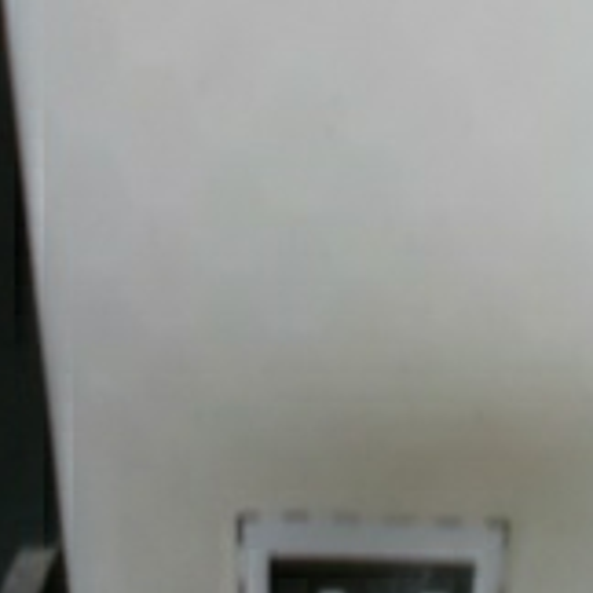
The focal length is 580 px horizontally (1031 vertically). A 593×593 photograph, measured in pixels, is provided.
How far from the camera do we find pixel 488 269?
0.202 ft

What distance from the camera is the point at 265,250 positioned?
0.06 m

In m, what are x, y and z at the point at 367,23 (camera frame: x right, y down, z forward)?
(0.007, -0.015, 0.056)

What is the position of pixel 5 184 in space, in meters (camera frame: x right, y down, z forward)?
(-0.109, -0.024, 0.220)

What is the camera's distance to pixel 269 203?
0.06m

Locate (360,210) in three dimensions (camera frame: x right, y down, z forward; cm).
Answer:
(0.7, -0.5, 6.1)

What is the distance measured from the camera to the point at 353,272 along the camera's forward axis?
0.204 ft

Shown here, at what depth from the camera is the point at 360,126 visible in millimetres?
58

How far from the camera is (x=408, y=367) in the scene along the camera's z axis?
65mm

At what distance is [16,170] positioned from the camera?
219mm

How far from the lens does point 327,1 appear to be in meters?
0.06

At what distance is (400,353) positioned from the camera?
2.53 inches

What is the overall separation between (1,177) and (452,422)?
202 millimetres
